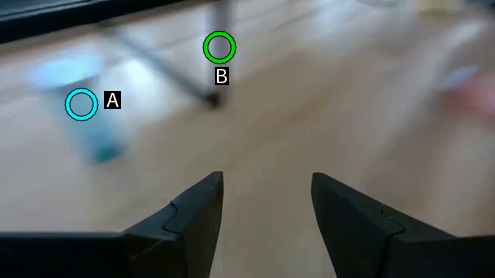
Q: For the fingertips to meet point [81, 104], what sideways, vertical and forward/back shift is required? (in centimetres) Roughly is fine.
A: Left by 14cm, up by 2cm and forward by 9cm.
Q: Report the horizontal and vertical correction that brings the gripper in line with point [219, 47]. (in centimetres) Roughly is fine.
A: Left by 4cm and up by 6cm.
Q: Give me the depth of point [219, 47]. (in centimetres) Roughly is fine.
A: 27cm.
